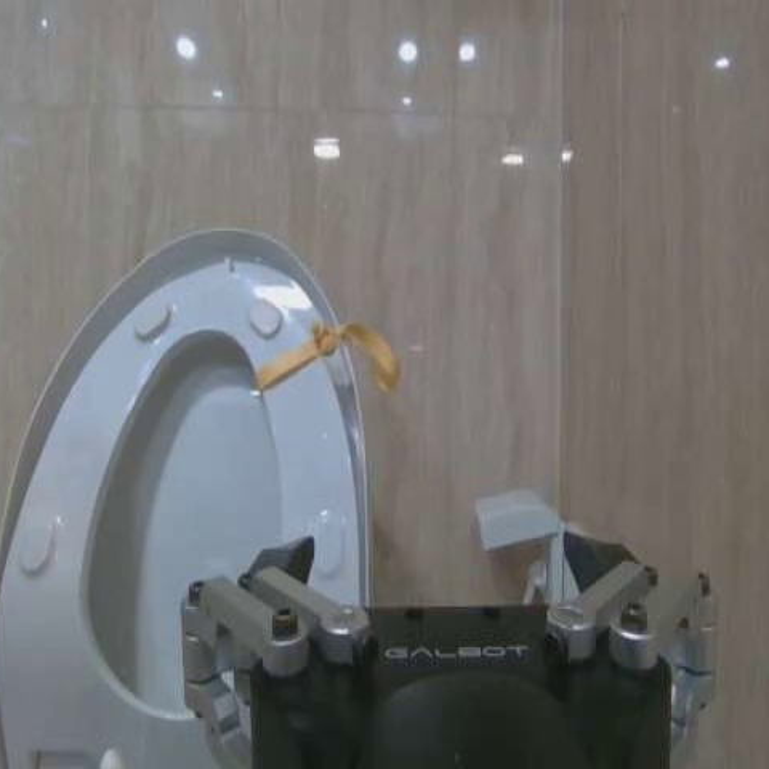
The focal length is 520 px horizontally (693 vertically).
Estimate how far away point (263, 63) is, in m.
0.863
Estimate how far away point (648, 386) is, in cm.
51.6
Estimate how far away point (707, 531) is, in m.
0.403
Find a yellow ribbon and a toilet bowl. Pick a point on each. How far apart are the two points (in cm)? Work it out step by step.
Yellow ribbon: pixel (326, 343), depth ≈ 57.1 cm
Toilet bowl: pixel (162, 471), depth ≈ 60.0 cm
Offset across the image ≈ 22.4 cm
Depth offset = 60.0 − 57.1 = 2.9 cm
Distance = √(offset across the image² + depth offset²) = √(22.4² + 2.9²) = 22.6 cm
